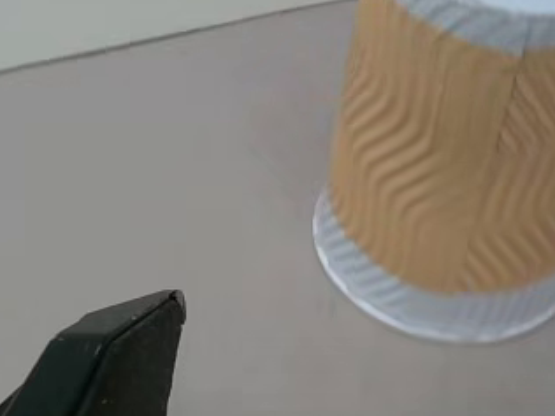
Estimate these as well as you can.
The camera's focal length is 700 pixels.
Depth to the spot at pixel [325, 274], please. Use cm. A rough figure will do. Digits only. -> 19
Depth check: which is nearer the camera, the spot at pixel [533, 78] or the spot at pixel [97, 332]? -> spot at pixel [97, 332]
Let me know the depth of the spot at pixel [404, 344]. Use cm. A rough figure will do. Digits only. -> 17
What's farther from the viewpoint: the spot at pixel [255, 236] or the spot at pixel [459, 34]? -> spot at pixel [255, 236]
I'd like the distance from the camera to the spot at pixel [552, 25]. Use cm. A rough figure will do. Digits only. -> 12
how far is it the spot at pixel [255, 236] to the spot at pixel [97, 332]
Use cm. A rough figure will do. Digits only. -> 12
